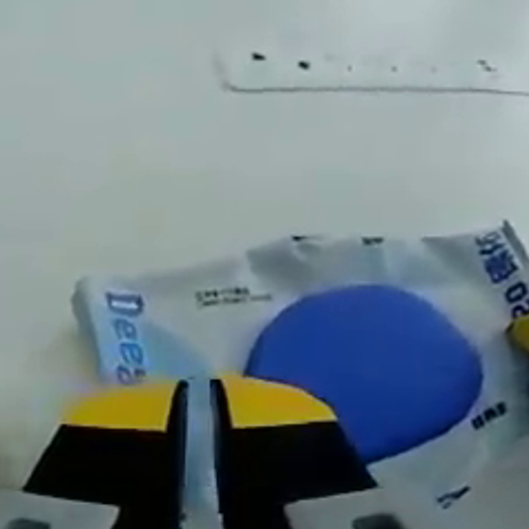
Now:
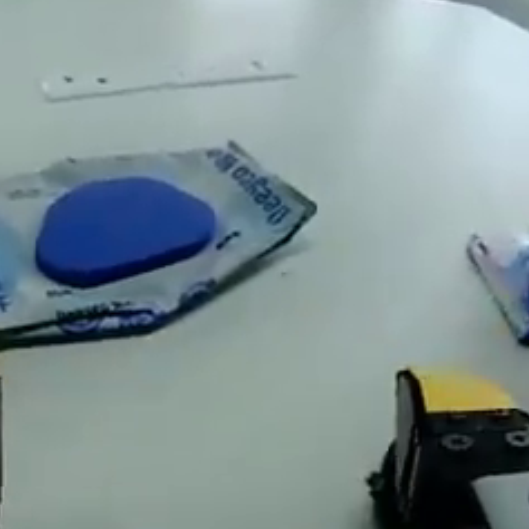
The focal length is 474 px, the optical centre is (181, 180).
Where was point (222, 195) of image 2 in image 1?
[487, 328]
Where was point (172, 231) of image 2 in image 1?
[434, 392]
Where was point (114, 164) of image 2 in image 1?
[354, 252]
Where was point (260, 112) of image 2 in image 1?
[505, 153]
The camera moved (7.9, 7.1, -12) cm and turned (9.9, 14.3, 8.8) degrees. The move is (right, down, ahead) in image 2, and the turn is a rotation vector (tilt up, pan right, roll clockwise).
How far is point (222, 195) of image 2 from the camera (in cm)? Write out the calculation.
Match in image 1: (487, 328)
Lens distortion: too large to triangulate
Depth ≈ 31.9 cm
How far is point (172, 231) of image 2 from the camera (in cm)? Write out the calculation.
Match in image 1: (434, 392)
Lens distortion: too large to triangulate
Depth ≈ 28.0 cm
